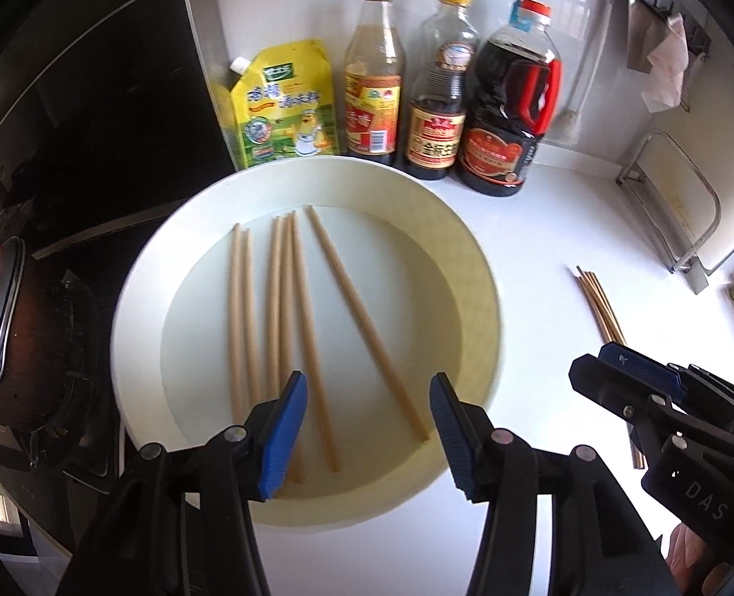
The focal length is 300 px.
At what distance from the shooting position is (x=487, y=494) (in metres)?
0.061

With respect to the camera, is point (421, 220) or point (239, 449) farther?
point (421, 220)

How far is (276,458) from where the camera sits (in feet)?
0.243

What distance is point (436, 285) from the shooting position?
25.0 cm

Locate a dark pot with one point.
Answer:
[25,337]

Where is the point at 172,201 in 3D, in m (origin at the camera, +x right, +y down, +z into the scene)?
(-0.266, -0.133, 0.328)

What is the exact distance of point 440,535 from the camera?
17.0cm

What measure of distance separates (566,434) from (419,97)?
0.371 m

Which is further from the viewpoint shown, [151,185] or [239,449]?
[151,185]

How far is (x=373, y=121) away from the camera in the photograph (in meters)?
0.282

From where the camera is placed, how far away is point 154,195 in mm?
312

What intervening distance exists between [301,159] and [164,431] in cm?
25.7

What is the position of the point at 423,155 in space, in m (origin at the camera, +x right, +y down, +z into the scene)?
(0.067, -0.170, 0.321)

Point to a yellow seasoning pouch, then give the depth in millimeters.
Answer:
(282, 105), 297 millimeters

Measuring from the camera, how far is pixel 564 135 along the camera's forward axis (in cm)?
33.9

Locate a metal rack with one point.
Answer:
[680, 207]

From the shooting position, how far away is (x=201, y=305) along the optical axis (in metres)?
0.238

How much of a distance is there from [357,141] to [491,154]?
157 mm

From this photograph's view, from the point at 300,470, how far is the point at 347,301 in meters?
0.136

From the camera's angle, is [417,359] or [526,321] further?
[526,321]

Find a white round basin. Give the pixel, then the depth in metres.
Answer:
[142, 279], 0.200 metres
